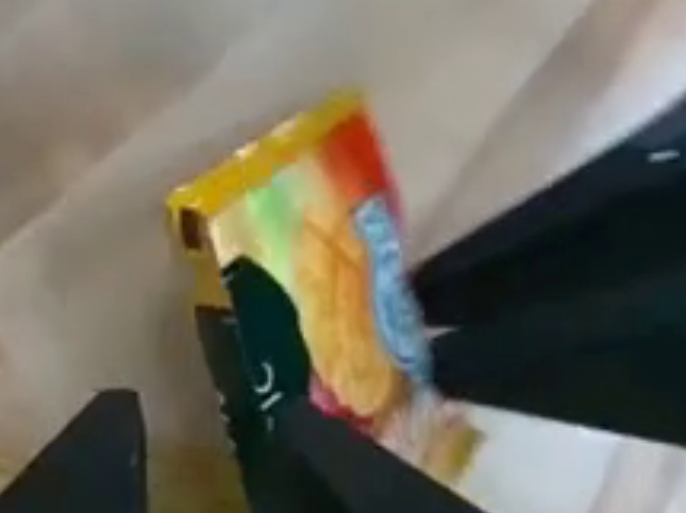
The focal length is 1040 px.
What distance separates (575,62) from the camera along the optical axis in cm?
23.2

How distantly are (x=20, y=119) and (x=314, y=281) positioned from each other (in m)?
0.05

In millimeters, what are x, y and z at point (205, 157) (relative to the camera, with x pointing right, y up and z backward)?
(-19, 14, -141)

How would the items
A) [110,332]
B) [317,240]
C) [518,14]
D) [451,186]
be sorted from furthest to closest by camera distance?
1. [518,14]
2. [451,186]
3. [317,240]
4. [110,332]

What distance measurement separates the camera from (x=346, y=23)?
17.0 cm

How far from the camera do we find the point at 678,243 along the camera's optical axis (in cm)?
17.1

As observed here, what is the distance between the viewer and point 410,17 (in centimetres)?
18.4

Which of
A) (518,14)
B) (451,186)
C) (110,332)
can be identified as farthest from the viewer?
(518,14)

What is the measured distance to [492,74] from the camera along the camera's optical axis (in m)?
0.20

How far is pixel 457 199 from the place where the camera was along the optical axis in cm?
19.0

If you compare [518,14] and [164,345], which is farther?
[518,14]

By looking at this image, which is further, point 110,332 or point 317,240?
point 317,240

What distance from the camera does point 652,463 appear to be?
9.42 inches

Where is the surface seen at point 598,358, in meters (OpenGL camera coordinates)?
(0.035, -0.014, -0.155)

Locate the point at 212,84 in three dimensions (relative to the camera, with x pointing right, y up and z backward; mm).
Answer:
(-18, 24, -143)

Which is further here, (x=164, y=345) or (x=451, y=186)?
(x=451, y=186)

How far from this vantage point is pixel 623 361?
15.5cm

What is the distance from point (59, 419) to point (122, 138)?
0.120 feet

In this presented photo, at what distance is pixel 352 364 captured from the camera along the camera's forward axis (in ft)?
0.48

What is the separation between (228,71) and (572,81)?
0.10 metres

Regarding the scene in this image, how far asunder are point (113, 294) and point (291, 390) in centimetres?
2.6

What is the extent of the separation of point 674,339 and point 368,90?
0.06m

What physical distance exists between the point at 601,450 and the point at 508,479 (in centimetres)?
3.6
